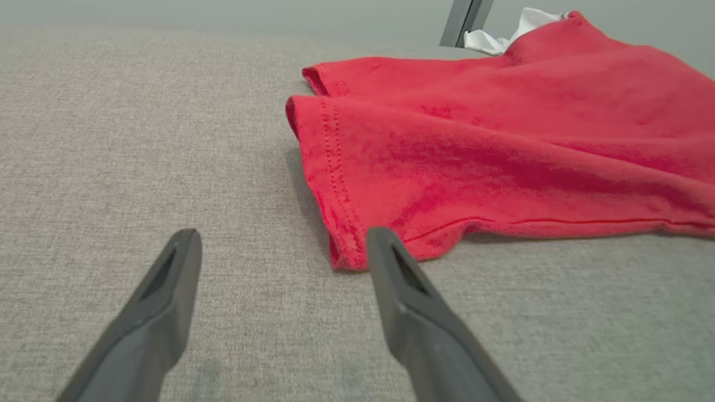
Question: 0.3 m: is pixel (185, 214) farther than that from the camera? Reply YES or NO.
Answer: NO

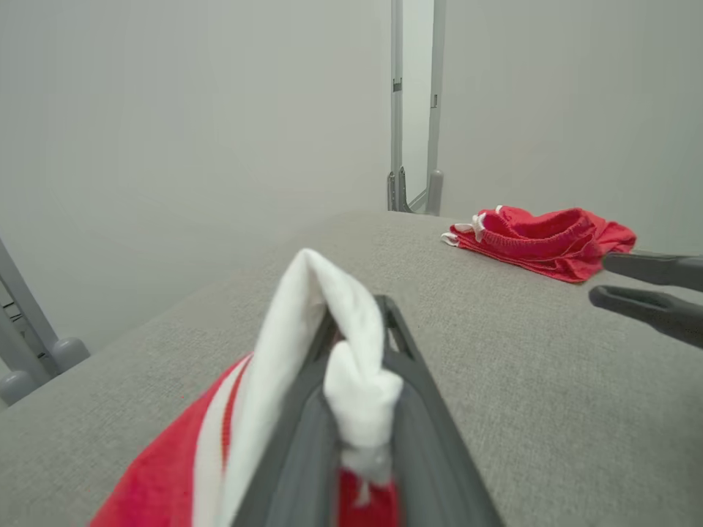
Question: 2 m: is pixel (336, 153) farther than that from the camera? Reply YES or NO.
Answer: NO

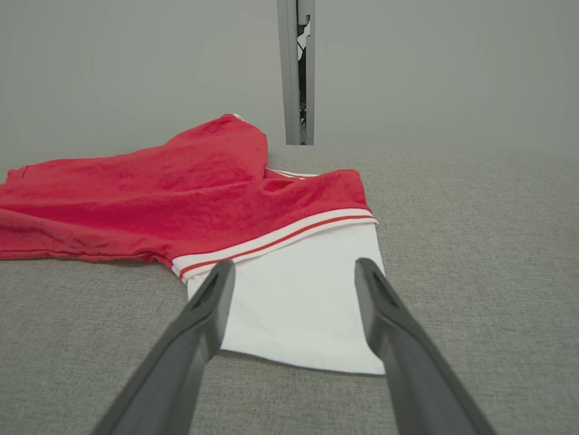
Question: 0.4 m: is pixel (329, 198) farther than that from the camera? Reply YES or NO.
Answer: NO

